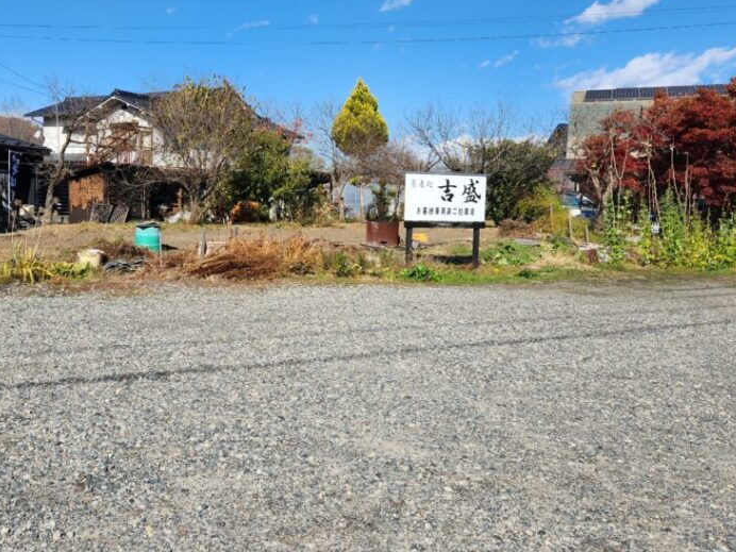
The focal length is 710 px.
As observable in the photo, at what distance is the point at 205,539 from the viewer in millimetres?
2431

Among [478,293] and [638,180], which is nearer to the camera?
[478,293]

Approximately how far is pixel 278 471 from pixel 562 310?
524 cm

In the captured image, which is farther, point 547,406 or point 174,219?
point 174,219

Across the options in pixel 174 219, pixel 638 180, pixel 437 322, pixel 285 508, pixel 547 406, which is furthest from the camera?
pixel 174 219

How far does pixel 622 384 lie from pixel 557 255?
7.73 m

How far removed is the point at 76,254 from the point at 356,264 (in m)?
4.15

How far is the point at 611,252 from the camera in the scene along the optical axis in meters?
12.0

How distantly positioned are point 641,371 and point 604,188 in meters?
14.8

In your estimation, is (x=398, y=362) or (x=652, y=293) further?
(x=652, y=293)

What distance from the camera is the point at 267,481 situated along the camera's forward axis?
9.63ft

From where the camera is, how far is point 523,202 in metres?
21.2

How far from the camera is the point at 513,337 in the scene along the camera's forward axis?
610cm

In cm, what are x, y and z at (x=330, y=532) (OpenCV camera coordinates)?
(-14, 91, 255)

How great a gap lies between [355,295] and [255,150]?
1332 centimetres

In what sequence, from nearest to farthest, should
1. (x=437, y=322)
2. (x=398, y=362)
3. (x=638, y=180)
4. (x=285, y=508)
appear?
(x=285, y=508) < (x=398, y=362) < (x=437, y=322) < (x=638, y=180)

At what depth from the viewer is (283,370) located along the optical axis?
15.5 feet

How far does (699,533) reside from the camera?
2.72 m

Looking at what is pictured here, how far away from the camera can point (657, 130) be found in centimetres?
1627

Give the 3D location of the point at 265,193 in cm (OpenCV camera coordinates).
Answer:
(-316, -255, 2143)

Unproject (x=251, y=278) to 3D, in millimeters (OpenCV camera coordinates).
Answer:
(-1532, 26, 9180)

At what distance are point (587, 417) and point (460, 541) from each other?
172 centimetres

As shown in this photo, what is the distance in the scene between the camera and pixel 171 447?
3.23 metres
